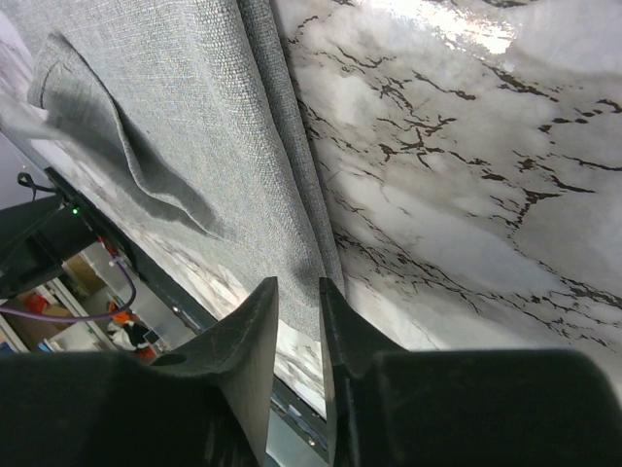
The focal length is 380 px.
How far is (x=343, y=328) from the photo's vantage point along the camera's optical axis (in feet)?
0.307

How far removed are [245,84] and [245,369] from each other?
8.1cm

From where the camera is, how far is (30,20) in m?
0.228

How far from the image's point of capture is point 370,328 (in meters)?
0.094

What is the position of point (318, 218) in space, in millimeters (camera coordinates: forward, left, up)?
(146, -2, 7)

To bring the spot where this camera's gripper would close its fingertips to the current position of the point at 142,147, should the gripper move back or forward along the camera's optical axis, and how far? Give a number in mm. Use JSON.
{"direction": "forward", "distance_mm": 80}

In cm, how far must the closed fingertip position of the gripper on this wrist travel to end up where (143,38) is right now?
12.2

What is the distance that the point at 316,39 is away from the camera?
10.7 cm

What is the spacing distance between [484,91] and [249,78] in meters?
0.065

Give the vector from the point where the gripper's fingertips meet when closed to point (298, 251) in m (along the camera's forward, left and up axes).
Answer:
(0.003, 0.000, 0.013)

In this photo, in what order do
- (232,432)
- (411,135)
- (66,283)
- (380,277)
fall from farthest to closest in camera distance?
(66,283)
(380,277)
(411,135)
(232,432)

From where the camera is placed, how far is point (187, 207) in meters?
0.220

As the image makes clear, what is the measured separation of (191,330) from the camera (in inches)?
20.69

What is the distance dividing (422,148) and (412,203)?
2.0 cm

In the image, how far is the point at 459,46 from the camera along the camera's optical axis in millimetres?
83

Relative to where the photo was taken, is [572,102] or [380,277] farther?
[380,277]

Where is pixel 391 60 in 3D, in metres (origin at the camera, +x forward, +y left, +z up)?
(0.096, -0.020, 0.044)

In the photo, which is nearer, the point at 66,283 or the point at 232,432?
the point at 232,432

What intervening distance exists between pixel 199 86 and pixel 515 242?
12.7 centimetres

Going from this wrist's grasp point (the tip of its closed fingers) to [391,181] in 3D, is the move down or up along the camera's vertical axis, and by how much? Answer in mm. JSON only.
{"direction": "up", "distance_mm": 37}

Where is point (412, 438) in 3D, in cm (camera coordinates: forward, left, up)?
(3.0, -0.8, -1.6)

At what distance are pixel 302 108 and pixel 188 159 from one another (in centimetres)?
9.6

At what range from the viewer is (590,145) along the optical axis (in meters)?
0.077

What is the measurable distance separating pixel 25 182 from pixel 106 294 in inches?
85.01

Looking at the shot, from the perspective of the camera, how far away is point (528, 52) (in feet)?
0.246

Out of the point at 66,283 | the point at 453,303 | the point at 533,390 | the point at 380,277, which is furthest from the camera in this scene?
the point at 66,283
